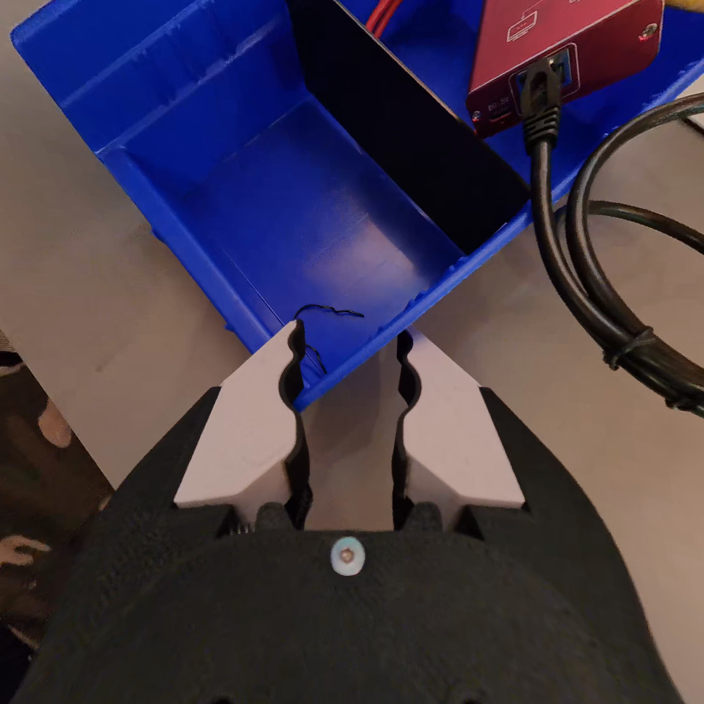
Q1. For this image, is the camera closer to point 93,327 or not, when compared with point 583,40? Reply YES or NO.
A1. NO

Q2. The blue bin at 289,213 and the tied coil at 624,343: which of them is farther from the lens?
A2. the blue bin

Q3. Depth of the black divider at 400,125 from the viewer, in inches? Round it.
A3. 7 inches

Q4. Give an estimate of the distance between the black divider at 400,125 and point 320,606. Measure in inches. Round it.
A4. 8 inches

